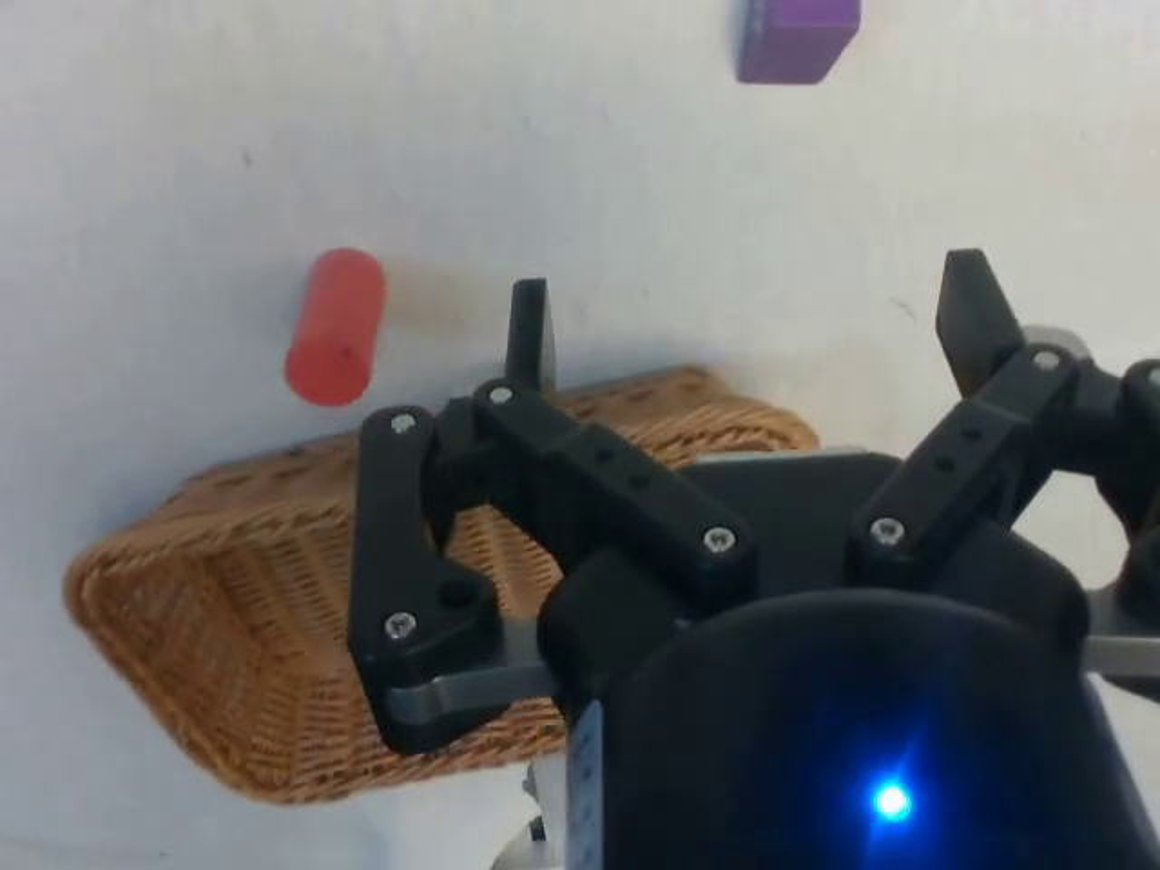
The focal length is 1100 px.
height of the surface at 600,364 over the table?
It's 0.0 centimetres up.
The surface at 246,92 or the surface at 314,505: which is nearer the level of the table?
It's the surface at 246,92.
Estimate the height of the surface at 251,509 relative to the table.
It's 6.3 centimetres up.
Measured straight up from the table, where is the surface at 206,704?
Its height is 5.2 centimetres.
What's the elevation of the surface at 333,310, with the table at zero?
It's 4.3 centimetres up.
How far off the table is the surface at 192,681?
It's 5.1 centimetres up.
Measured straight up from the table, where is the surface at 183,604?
Its height is 3.4 centimetres.
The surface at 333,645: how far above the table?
It's 1.7 centimetres up.
